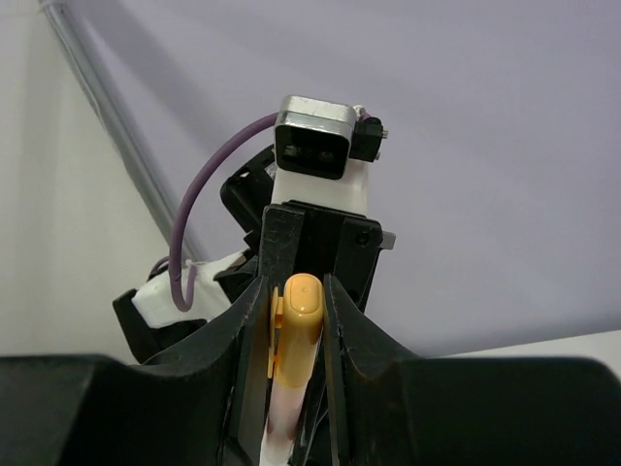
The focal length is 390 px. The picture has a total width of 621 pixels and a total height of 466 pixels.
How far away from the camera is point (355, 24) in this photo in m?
0.528

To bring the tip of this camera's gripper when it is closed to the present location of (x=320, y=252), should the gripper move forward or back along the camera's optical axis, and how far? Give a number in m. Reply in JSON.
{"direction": "forward", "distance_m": 0.063}

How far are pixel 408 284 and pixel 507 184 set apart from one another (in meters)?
0.243

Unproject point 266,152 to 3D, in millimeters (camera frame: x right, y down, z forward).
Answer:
(-35, -63, 292)

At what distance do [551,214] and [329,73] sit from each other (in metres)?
0.403

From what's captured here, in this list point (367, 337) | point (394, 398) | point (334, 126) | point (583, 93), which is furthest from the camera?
point (583, 93)

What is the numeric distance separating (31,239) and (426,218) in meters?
0.828

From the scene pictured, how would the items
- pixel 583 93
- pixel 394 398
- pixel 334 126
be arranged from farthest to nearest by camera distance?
1. pixel 583 93
2. pixel 334 126
3. pixel 394 398

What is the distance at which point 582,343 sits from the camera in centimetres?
58.7

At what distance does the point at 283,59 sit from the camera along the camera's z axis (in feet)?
1.875

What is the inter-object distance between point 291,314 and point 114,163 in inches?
27.49

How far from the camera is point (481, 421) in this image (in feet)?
0.099

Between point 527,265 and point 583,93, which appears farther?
point 527,265

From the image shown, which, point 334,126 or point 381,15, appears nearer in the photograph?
point 334,126

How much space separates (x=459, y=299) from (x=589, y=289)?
206mm

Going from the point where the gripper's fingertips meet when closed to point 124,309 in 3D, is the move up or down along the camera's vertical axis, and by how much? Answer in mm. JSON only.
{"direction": "down", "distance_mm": 74}

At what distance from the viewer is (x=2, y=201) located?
0.795 m

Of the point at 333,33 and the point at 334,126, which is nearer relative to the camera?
the point at 334,126

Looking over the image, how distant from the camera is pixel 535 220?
599 millimetres

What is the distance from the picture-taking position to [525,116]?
535 millimetres

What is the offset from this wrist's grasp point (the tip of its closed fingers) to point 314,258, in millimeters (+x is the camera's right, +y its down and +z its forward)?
(6, -7, 62)

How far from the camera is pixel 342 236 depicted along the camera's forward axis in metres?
0.212

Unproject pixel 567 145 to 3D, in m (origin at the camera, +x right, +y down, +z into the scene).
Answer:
(0.362, -0.129, 0.540)

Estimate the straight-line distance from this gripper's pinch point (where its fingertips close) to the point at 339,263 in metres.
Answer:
0.066

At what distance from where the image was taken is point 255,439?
106 mm

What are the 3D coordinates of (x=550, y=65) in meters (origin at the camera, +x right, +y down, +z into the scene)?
(0.315, -0.225, 0.501)

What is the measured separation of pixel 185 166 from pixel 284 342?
628 mm
